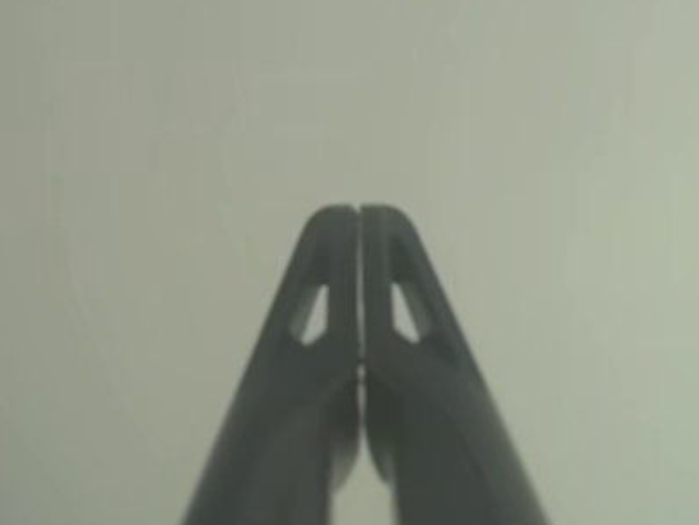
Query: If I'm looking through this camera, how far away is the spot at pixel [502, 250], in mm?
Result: 762
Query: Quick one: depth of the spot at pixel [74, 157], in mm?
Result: 690
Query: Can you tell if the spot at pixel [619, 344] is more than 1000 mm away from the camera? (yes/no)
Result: no
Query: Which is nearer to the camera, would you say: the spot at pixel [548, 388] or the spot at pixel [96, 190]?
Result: spot at pixel [96, 190]
